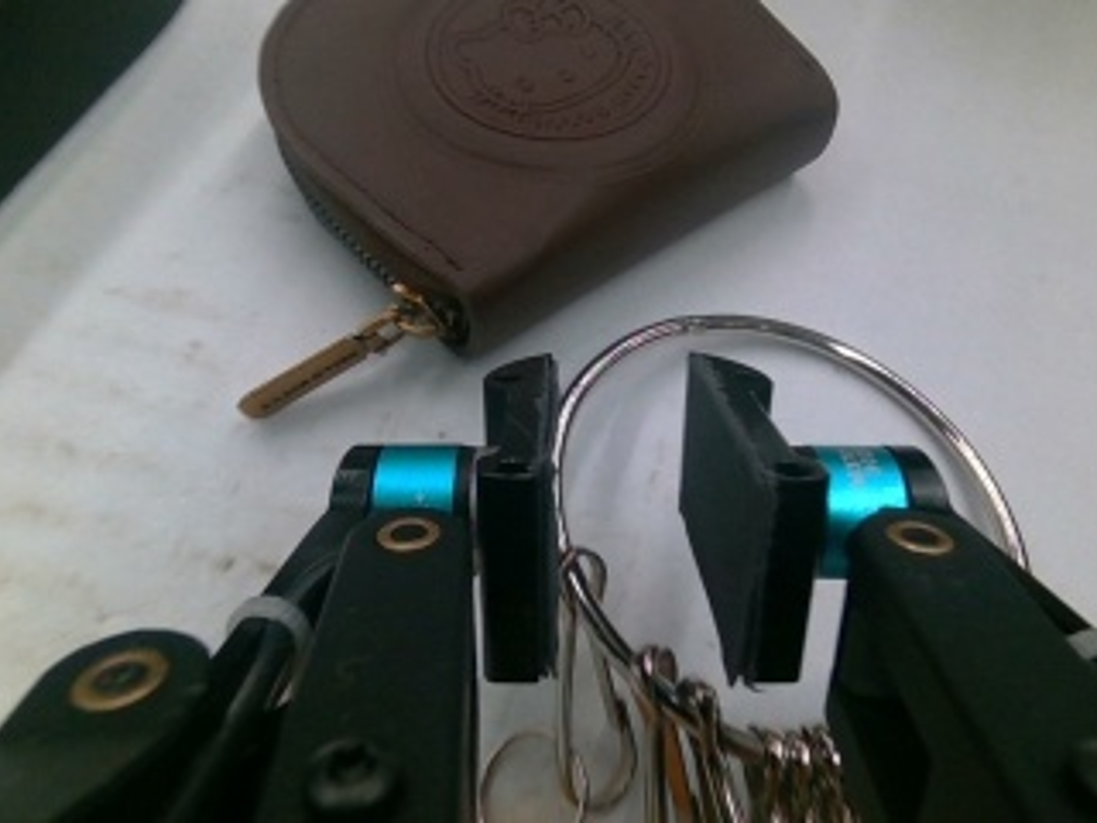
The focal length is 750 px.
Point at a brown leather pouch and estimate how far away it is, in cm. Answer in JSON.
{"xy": [515, 135], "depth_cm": 13.5}
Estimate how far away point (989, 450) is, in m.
0.150
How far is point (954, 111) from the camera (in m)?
0.194
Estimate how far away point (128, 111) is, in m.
0.164
